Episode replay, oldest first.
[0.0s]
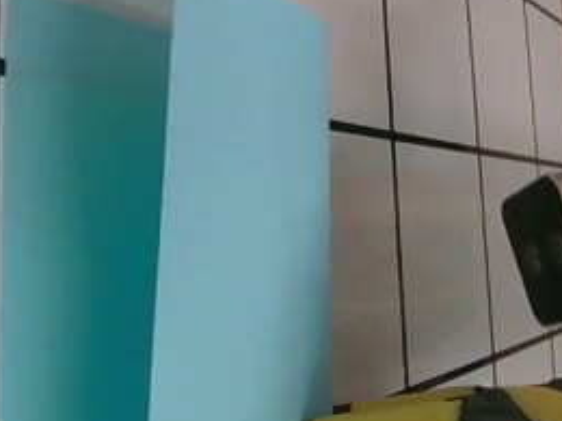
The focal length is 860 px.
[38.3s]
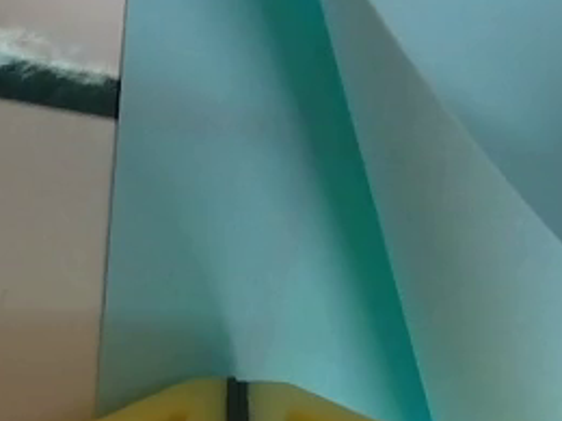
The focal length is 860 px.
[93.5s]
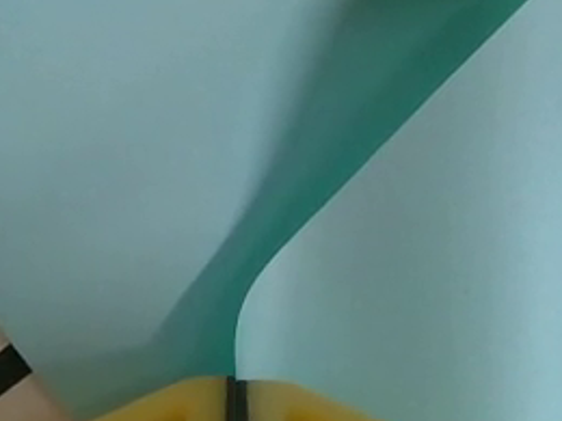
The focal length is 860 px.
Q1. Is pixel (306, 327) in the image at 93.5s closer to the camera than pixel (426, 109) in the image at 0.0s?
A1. Yes.

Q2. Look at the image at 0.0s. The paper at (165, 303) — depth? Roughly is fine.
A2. 174 mm.

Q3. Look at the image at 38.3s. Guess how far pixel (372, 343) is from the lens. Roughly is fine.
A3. 108 mm.

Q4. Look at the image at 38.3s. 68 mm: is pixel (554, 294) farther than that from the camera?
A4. Yes.

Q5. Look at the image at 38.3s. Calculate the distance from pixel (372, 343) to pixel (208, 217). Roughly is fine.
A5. 31 mm.

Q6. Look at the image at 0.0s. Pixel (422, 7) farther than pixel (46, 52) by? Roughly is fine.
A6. 193 mm.

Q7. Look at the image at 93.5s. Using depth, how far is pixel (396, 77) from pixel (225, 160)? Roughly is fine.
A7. 27 mm.

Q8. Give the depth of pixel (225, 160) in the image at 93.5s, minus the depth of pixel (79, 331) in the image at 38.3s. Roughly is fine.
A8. 23 mm.

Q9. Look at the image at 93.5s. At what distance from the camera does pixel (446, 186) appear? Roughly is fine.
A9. 117 mm.

